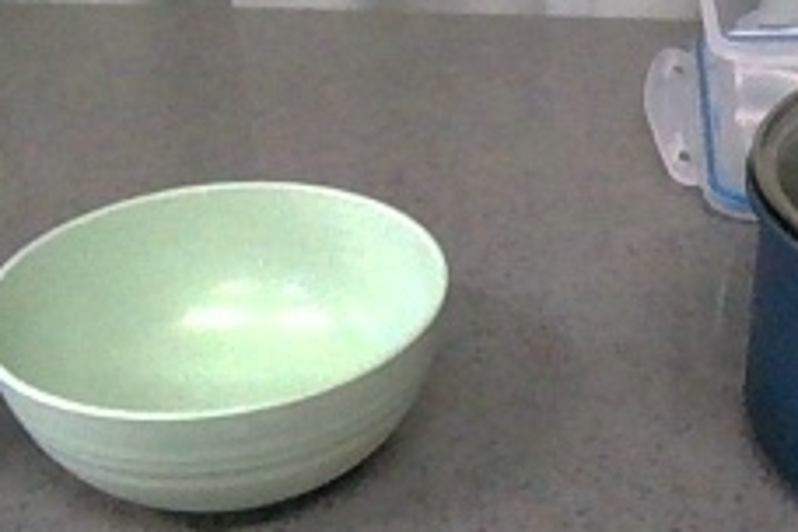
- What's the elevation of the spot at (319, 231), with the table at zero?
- approximately 4.5 cm
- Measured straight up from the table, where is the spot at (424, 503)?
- approximately 0.0 cm
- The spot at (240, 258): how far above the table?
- approximately 3.5 cm
